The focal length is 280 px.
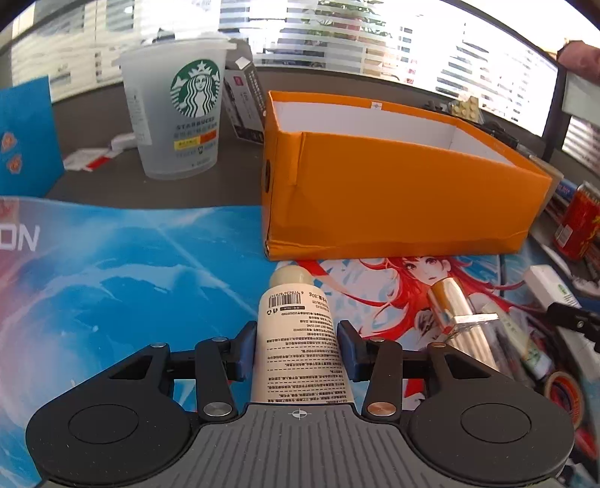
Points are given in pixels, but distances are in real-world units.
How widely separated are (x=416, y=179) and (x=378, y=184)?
0.029 meters

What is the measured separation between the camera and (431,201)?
0.636 ft

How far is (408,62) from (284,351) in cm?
52.2

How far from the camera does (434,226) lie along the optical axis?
212 mm

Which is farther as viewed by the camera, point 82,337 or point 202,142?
point 202,142

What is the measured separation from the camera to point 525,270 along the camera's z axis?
243mm

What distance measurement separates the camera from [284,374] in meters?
0.106

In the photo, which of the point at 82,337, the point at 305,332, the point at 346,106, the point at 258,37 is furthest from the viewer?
the point at 258,37

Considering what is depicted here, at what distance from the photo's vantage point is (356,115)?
32.5 centimetres

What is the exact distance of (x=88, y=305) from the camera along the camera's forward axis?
16.6 cm

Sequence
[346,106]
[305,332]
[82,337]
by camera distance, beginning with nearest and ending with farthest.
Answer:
[305,332] → [82,337] → [346,106]

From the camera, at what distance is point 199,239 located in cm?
23.5

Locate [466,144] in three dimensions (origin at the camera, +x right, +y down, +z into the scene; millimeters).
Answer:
(244, -169, 337)

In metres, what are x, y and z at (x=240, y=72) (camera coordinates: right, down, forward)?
(-0.080, -0.245, 0.302)

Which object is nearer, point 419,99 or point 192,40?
point 192,40

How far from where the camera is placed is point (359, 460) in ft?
0.144

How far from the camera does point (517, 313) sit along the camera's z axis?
195 millimetres

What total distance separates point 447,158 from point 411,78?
366 mm

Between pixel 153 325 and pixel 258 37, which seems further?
pixel 258 37

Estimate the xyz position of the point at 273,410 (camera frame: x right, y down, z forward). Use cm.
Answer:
(-0.7, 3.6, 6.0)

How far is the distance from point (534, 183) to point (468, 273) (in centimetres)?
11.8

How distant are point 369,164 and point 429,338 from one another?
0.125m

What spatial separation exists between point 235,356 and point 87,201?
0.332m
